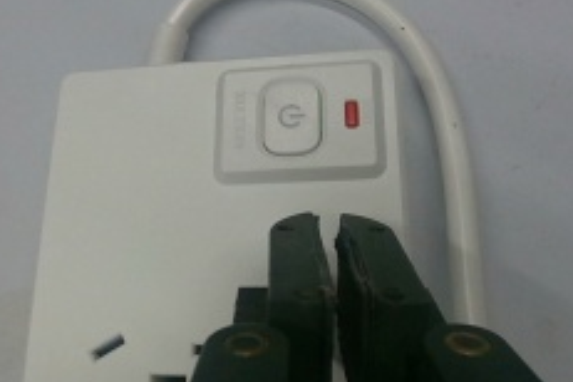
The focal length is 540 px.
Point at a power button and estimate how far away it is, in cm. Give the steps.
Position in the image: (288, 95)
Edge pixels: (261, 117), (321, 117)
Apparent size = 321 − 261 = 60 px
Physical size ≈ 1.4 cm
Depth = focal length × physical size ÷ apparent size = 540 × 1.4 ÷ 60 = 12.6 cm
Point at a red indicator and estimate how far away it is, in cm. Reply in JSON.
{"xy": [350, 110], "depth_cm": 12.2}
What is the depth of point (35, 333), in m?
0.123
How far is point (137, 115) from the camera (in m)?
0.134
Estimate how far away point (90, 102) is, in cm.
13.8
